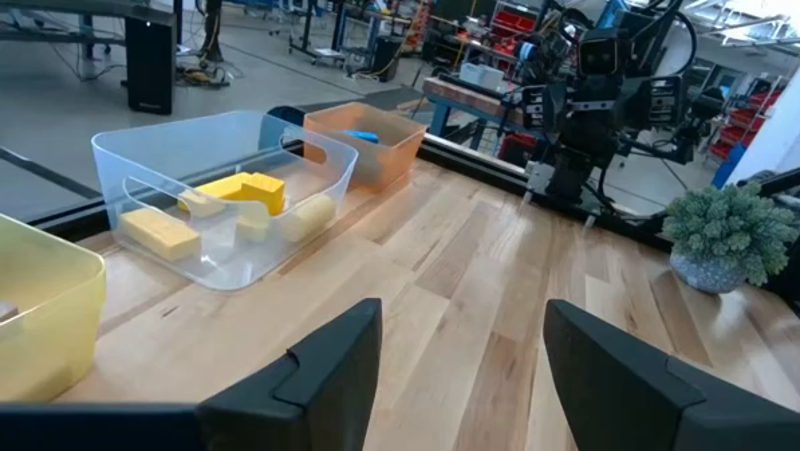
1. Relative to the gripper, how far over to the left or right is the yellow tub at (51, 270)? A rough figure will do.
left: 22 cm
2. Forward gap along the approach axis between gripper tips and the yellow tub at (51, 270)? A rough figure will do.
about 12 cm
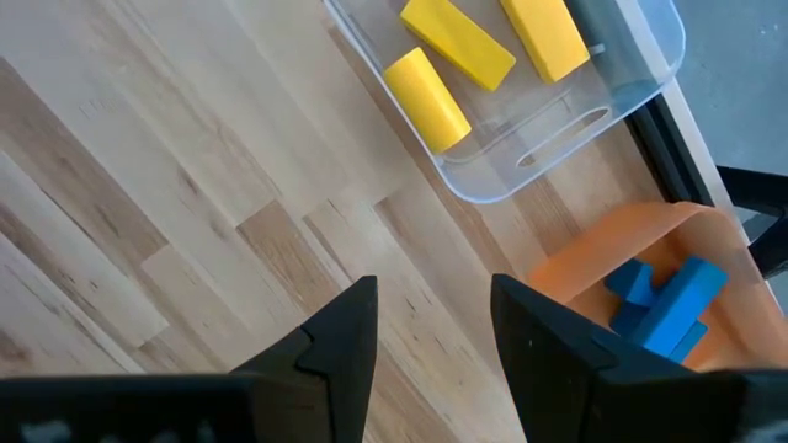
3. Relative to the gripper, how far over to the left or right is the blue bar block at (693, 287)? A rough figure will do.
right: 19 cm
4. Forward gap along the approach axis between gripper tips and the orange tub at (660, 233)? A rough figure will do.
about 13 cm
